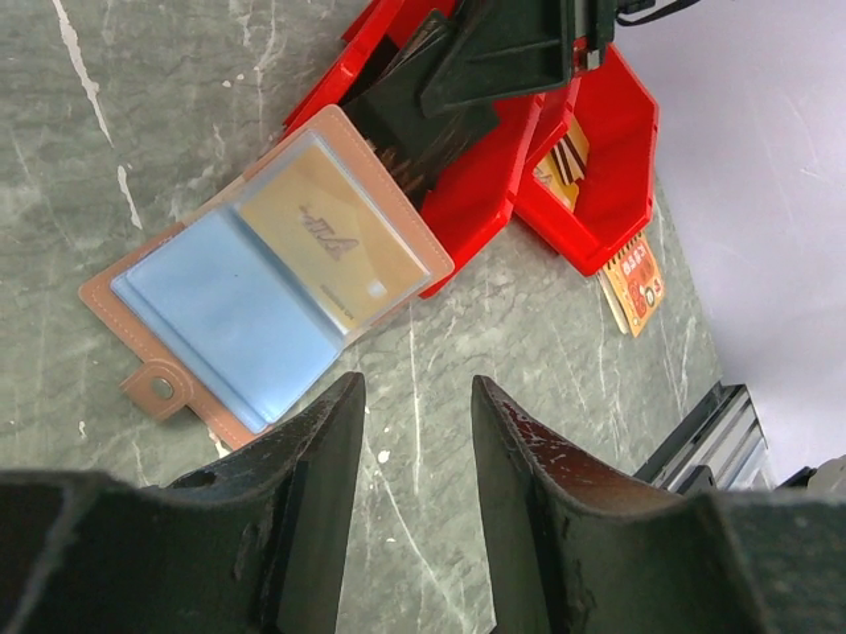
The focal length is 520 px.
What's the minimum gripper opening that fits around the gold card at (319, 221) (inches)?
2.1in
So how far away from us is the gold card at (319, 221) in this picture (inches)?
10.2in
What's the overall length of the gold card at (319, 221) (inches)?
3.4in
